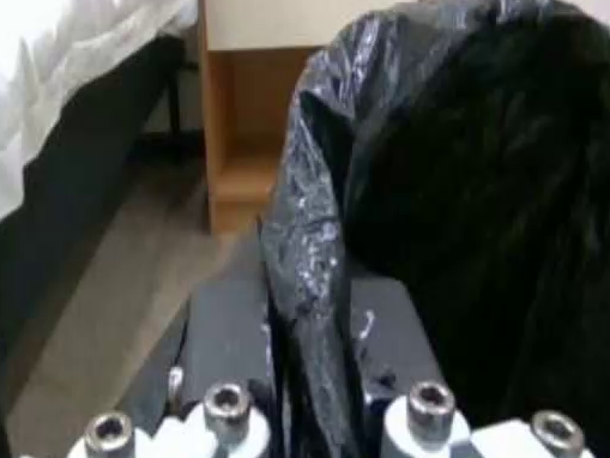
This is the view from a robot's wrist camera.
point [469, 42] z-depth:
164 mm
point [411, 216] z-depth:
181 mm
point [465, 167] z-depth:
185 mm
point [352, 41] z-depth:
153 mm
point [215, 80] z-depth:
1153 mm
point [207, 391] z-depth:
94 mm
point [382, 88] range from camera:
151 mm
